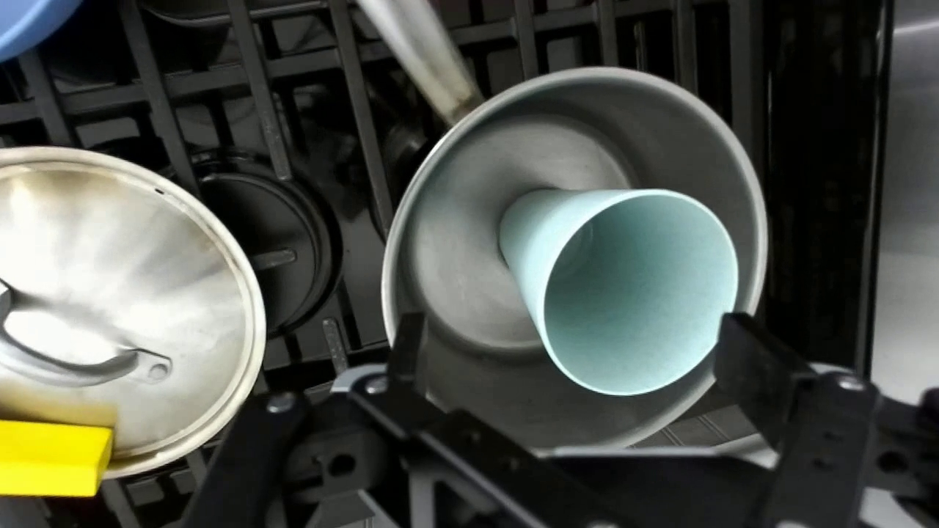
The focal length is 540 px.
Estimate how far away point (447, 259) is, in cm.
33.5
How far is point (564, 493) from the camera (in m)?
0.07
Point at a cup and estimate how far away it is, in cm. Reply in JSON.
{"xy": [620, 257], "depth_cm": 31.2}
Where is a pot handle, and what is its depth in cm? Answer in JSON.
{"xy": [435, 81], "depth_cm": 22.5}
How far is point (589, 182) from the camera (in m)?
0.34
